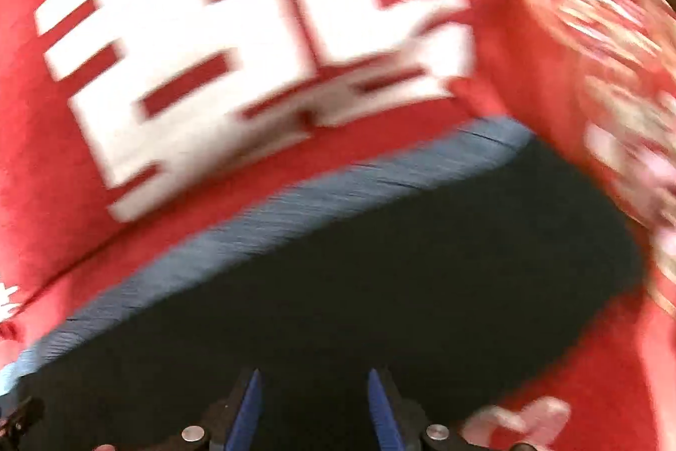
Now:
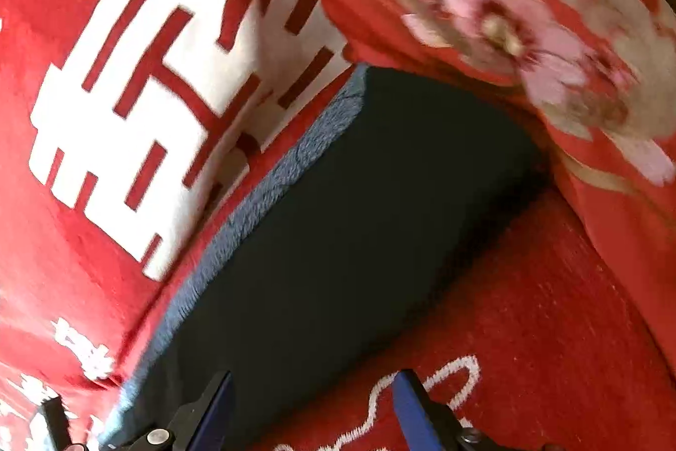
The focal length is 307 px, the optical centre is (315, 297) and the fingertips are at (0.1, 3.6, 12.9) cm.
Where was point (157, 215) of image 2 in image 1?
[173, 139]
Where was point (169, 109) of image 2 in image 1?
[270, 27]
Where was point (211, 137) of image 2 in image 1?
[309, 82]
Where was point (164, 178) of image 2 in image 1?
[209, 98]
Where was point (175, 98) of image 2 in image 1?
[283, 19]
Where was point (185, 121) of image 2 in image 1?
[283, 49]
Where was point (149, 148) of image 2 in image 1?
[214, 54]
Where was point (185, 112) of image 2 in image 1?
[287, 40]
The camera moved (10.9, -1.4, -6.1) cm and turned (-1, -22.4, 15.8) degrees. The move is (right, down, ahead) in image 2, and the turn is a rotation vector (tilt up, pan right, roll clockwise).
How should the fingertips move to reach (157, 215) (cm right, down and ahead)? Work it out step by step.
Same point in image 1: (173, 139)
Lens distortion: noticeable, but triangulation still works here
Corrected for the turn = (173, 139) rotated by (1, 22.4, -15.8) degrees = (267, 175)
Parallax in x = 267 - 157 = 110 px
Pixels from centre = 267 - 315 = -48 px
Depth = (focal length * move right - pixels from centre * move ahead) / parallax = (307 * 10.9 - (-48) * (-6.1)) / 110 = (3346.3 - 292.8) / 110 = 3053.5 / 110 = 27.8 cm
Right of the camera ~ -16.2 cm
Down from the camera ~ -8.4 cm
Offset = (right, down, depth) - fingertips = (-16.2, -8.4, 27.8) - (0.1, 3.6, 12.9) = (-16.3, -12.0, 14.9) cm
Is that point where the fingertips would close? no
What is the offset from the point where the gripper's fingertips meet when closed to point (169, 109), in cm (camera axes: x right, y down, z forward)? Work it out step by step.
Same point in image 1: (270, 27)
Lens distortion: noticeable, but triangulation still works here
Corrected for the turn = (270, 27) rotated by (1, 22.4, -15.8) degrees = (317, 31)
Parallax in x = 317 - 169 = 148 px
Pixels from centre = 317 - 315 = 2 px
Depth = (focal length * move right - pixels from centre * move ahead) / parallax = (307 * 10.9 - 2 * (-6.1)) / 148 = (3346.3 - (-12.2)) / 148 = 3358.5 / 148 = 22.7 cm
Right of the camera ~ -13.8 cm
Down from the camera ~ -17.8 cm
Offset = (right, down, depth) - fingertips = (-13.8, -17.8, 22.7) - (0.1, 3.6, 12.9) = (-13.9, -21.4, 9.8) cm
Is that point where the fingertips would close? no
